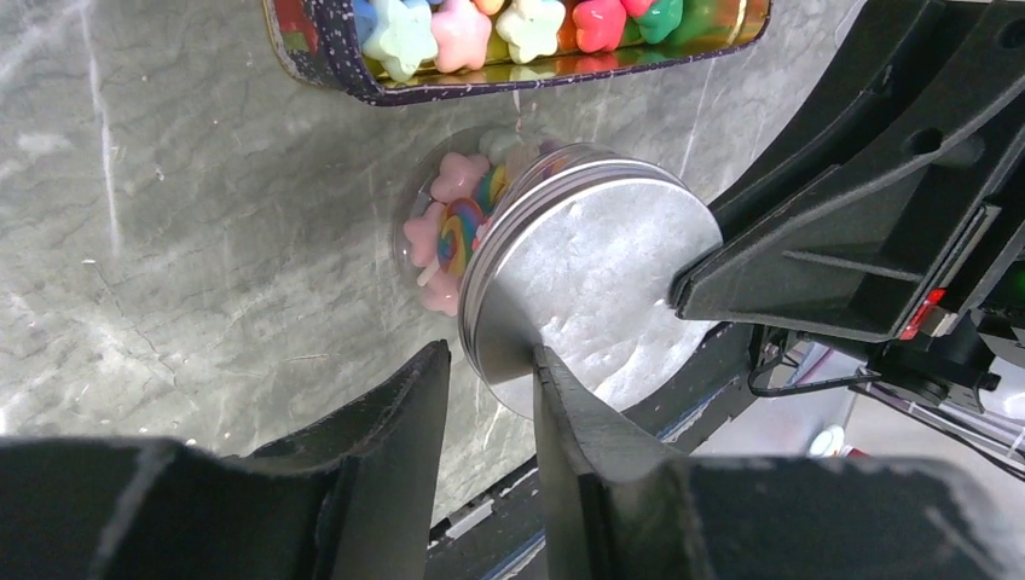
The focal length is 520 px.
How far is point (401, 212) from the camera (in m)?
0.191
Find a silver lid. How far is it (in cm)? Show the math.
Location: (592, 238)
Edges: (487, 385), (694, 195)
Size in the image = sqrt((694 - 487)**2 + (385 - 195)**2) = 281 px
True size ~ 7.7 cm
Depth = focal length * true size / size in the image = 520 * 7.7 / 281 = 14.2 cm
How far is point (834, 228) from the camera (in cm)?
15.8
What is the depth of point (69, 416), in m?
0.147
